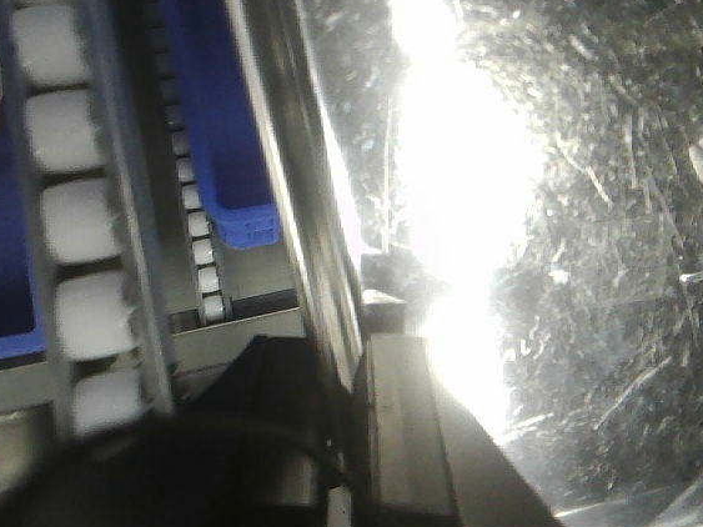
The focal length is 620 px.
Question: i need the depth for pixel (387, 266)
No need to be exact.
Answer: 14 cm

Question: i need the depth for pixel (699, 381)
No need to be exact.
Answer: 17 cm

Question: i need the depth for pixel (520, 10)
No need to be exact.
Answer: 15 cm

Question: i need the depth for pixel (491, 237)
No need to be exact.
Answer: 15 cm

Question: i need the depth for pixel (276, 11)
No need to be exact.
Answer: 13 cm

